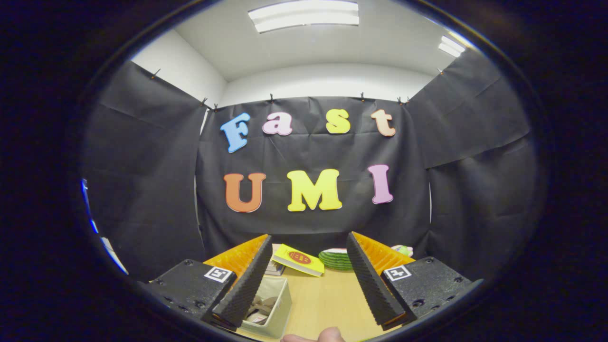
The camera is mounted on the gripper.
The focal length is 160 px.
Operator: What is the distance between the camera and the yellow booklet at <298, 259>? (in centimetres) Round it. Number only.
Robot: 70
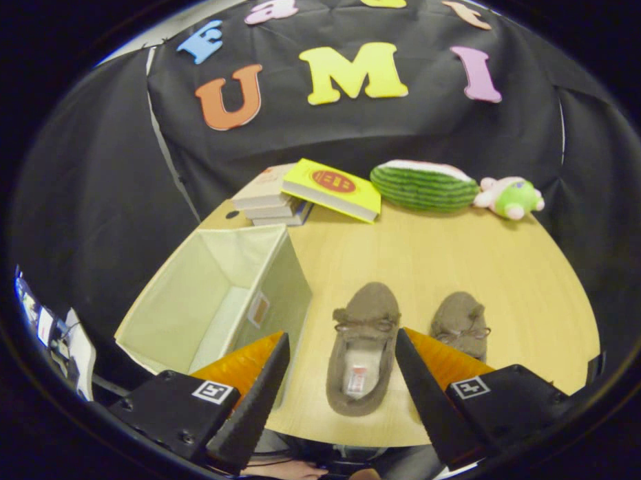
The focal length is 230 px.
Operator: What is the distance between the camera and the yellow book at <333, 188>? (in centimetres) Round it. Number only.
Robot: 59
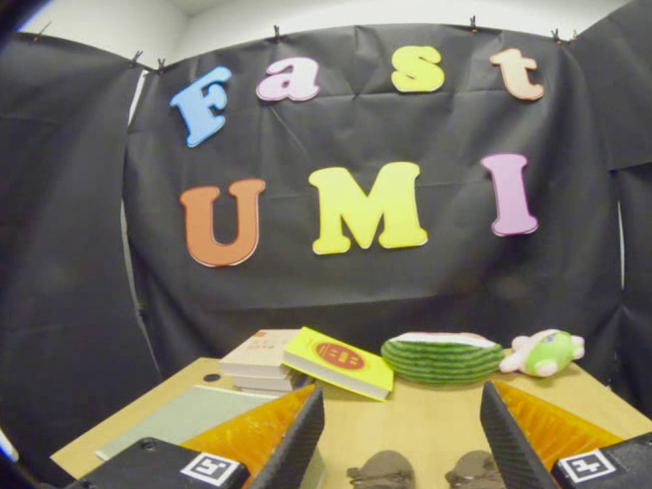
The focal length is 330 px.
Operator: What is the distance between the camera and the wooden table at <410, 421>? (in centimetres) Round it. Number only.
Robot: 56
